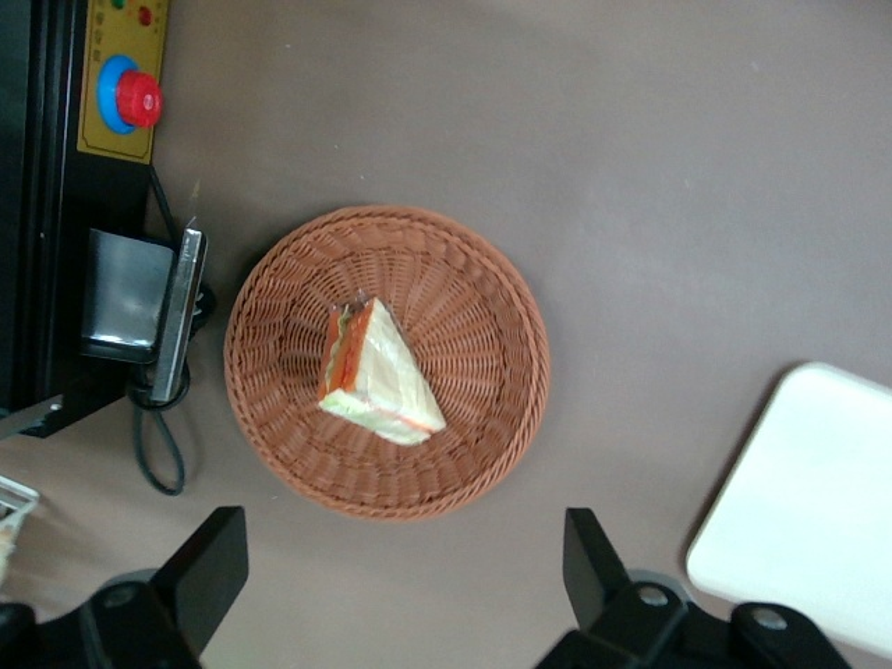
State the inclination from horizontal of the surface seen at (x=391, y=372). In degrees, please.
around 70°

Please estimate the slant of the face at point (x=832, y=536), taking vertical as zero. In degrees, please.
around 89°

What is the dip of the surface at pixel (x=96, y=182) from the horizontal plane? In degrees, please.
around 88°

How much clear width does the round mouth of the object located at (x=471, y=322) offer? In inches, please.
around 11in

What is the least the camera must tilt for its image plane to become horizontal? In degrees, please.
around 12°

